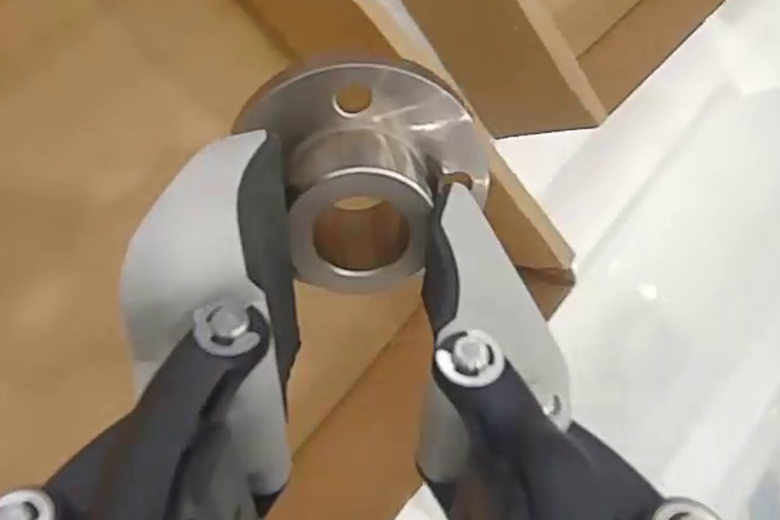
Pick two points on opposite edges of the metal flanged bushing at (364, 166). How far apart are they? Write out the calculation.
True span ~ 4.2 cm
Opposite edges: (287, 200), (474, 120)
Apparent span = sqrt((474 - 287)**2 + (200 - 120)**2) = 203 px
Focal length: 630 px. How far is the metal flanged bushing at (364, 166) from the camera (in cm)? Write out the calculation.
Depth = focal length * true span / apparent span = 630 * 4.2 / 203 = 13.0 cm
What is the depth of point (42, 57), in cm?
22.0
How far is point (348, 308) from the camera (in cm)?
26.7
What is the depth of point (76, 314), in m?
0.225
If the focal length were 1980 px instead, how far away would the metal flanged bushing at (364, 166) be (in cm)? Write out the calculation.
Depth = focal length * true span / apparent span = 1980 * 4.2 / 203 = 41.0 cm
